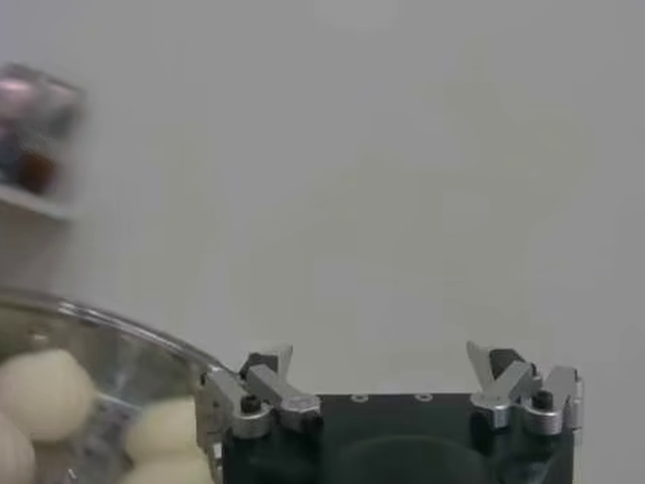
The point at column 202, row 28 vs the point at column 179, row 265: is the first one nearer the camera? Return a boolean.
false

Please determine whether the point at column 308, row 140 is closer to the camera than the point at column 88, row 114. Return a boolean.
true

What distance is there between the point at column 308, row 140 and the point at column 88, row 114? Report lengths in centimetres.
~64.0 cm

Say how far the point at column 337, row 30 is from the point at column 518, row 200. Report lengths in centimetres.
~43.9 cm

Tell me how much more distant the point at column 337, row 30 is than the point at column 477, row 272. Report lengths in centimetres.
~22.6 cm

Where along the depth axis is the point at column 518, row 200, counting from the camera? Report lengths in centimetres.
~53.1 cm

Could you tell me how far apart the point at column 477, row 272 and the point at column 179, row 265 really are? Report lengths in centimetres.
~51.3 cm

